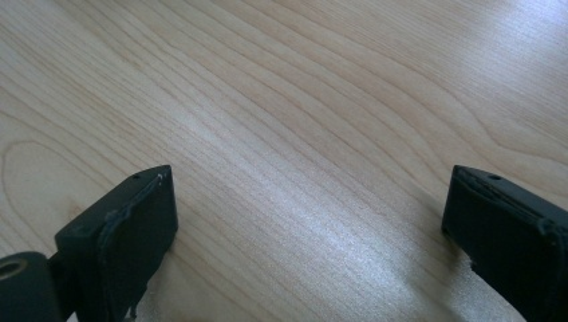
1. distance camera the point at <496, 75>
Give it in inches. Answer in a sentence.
The distance between the lens and the point at <496, 75> is 5.1 inches.
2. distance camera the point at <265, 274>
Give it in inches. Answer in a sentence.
The distance between the lens and the point at <265, 274> is 3.6 inches.
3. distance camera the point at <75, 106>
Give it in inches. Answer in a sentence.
The distance between the lens and the point at <75, 106> is 4.8 inches.
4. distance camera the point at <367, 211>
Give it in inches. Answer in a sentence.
The distance between the lens and the point at <367, 211> is 4.0 inches.
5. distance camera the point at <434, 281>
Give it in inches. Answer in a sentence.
The distance between the lens and the point at <434, 281> is 3.6 inches.
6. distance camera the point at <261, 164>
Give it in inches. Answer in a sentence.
The distance between the lens and the point at <261, 164> is 4.3 inches.
